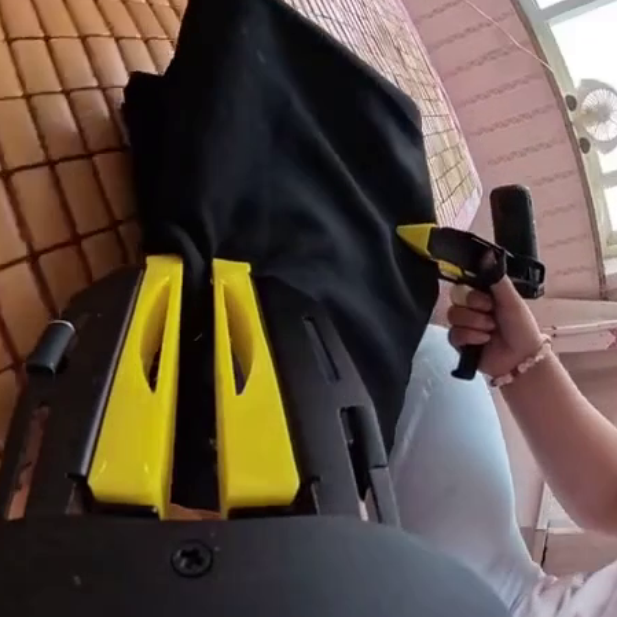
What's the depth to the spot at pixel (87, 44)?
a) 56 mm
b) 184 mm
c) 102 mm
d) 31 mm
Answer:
b
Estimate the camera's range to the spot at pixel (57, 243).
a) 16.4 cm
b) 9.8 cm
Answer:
a
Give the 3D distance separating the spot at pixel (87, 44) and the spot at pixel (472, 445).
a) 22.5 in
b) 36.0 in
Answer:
a
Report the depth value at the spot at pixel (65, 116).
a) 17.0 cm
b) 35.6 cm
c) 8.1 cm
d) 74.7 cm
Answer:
a
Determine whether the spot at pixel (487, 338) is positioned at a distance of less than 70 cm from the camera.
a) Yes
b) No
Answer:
a
